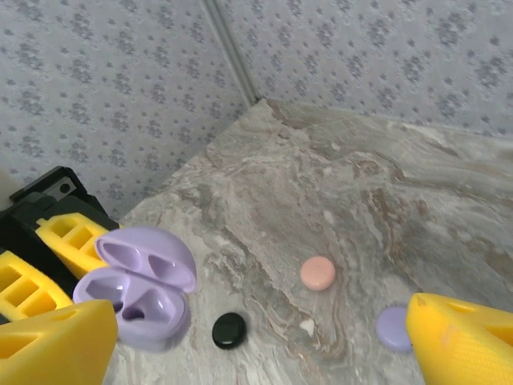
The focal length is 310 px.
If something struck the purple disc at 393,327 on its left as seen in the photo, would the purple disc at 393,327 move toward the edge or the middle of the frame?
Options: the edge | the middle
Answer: the edge
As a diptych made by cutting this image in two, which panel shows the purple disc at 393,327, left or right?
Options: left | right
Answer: right
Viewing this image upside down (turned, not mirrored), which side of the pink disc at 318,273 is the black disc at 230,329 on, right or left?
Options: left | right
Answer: right
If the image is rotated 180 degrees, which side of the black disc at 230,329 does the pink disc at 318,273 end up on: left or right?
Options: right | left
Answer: left
